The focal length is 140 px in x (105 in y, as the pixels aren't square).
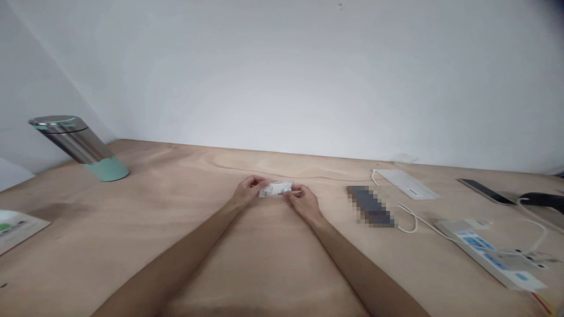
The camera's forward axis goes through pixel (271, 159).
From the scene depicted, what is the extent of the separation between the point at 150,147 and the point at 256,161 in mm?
439

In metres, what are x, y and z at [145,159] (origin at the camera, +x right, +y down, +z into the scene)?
(-0.446, 0.002, 0.493)

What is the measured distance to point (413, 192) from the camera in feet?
1.78

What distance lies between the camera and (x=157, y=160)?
1.628ft

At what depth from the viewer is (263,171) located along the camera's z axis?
20.81 inches

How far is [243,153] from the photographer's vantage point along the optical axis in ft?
1.99

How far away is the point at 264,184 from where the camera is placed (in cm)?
36.8

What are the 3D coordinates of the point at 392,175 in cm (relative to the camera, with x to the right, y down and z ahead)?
(54.2, 10.0, 61.7)

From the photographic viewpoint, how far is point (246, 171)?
516mm

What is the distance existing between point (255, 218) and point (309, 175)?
0.30 metres

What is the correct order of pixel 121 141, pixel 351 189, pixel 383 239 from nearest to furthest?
pixel 383 239 → pixel 351 189 → pixel 121 141

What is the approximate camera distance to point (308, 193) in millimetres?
375

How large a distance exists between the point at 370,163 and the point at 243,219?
70.5cm

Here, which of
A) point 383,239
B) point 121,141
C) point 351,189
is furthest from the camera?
point 121,141

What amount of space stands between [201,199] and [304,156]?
49.8cm

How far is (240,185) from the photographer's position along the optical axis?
37.0cm

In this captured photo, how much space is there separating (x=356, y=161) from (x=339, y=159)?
0.10 meters

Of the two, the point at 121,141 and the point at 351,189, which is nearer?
the point at 351,189

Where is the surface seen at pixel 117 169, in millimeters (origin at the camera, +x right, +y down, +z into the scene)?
(-449, 40, 408)

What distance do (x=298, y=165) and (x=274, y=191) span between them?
0.778ft

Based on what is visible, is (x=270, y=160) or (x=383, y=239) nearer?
(x=383, y=239)

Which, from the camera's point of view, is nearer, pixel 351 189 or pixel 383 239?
pixel 383 239

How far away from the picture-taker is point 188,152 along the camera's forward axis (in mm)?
560
